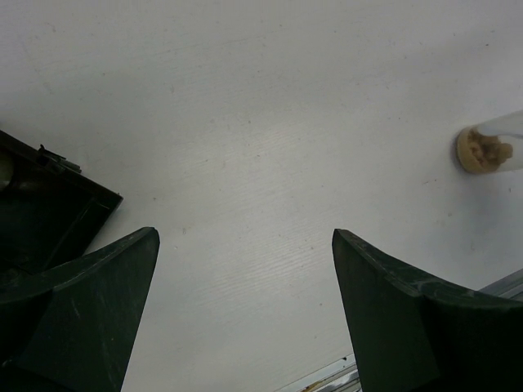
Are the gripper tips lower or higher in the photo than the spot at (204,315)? higher
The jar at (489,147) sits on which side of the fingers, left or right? right
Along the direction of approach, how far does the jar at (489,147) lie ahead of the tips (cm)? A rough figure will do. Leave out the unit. 21
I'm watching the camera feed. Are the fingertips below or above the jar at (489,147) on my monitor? below
